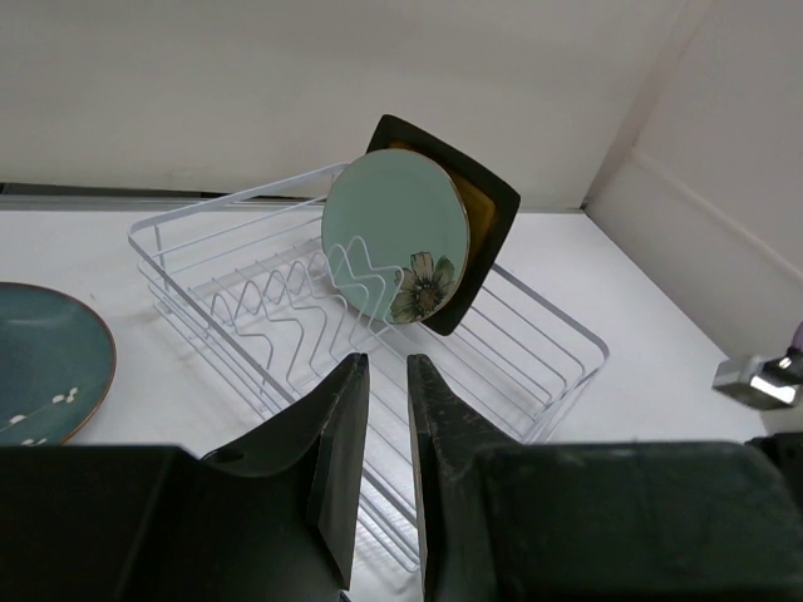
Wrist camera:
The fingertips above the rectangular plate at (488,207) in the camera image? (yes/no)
No.
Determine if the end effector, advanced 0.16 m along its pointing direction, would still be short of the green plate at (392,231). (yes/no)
yes
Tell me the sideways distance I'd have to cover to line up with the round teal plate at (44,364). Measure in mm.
Just about 311 mm to the left.
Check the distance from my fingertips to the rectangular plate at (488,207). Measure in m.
I'd put it at 0.371 m.
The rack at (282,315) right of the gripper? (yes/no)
no
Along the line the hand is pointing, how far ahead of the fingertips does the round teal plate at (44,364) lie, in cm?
Approx. 15.0 cm.
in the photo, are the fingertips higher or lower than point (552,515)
The fingertips are higher in the photo.
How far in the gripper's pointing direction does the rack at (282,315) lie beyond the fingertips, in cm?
It's 27.3 cm.
